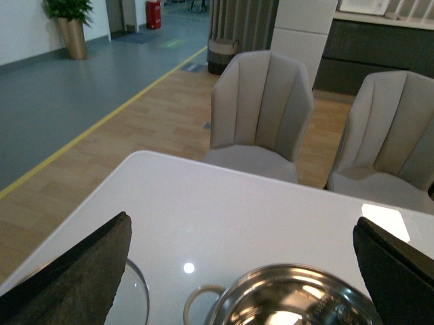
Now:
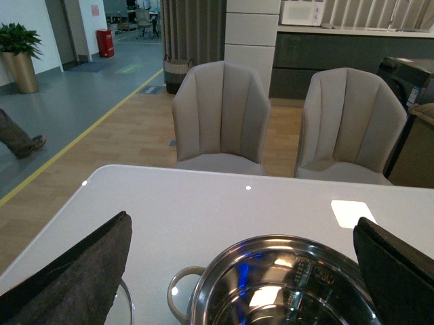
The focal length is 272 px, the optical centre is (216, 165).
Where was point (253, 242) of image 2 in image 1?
[277, 269]
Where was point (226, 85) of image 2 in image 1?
[270, 77]
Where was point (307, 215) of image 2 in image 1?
[337, 235]
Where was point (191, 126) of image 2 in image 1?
[228, 116]
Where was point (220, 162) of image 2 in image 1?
[252, 155]
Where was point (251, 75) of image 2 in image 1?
[299, 69]
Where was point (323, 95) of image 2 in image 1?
[374, 100]
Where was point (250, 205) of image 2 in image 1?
[278, 214]
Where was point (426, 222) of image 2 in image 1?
out of view
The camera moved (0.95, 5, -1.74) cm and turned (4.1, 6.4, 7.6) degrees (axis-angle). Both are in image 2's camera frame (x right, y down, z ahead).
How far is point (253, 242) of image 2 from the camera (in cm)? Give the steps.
In image 1: (277, 269)
Lens distortion: small
Corrected for the turn = (277, 269) rotated by (-4.1, -6.4, -7.6) degrees = (262, 282)
Disparity in y = 282 - 242 = 40 px
Pixels from centre = 282 - 165 = 117 px
Depth = (focal length × move down - pixels from centre × move ahead) / disparity = (272 × 5 - 117 × (-1.74)) / 40 = (1360 - (-203.58)) / 40 = 1563.58 / 40 = 39.1 cm
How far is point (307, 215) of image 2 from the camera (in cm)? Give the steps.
In image 1: (337, 235)
Lens distortion: small
Corrected for the turn = (337, 235) rotated by (-4.1, -6.4, -7.6) degrees = (313, 238)
Disparity in y = 238 - 215 = 23 px
Pixels from centre = 238 - 165 = 73 px
Depth = (focal length × move down - pixels from centre × move ahead) / disparity = (272 × 5 - 73 × (-1.74)) / 23 = (1360 - (-127.02)) / 23 = 1487.02 / 23 = 64.7 cm
